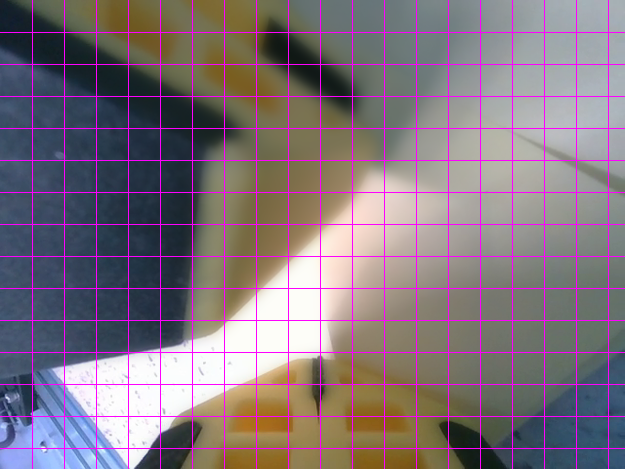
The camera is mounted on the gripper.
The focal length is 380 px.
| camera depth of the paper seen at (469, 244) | 7.0 cm. |
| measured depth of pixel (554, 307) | 6.4 cm. |
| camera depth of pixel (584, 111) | 5.6 cm. |
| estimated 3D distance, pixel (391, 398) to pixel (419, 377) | 1.5 cm. |
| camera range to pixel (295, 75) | 7.3 cm. |
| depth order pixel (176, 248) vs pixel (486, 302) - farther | Pixel (486, 302). |
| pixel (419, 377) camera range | 8.3 cm. |
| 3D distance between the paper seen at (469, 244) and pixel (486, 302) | 1.1 cm. |
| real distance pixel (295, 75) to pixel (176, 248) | 4.7 cm. |
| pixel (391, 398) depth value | 7.0 cm. |
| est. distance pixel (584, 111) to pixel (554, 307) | 3.2 cm. |
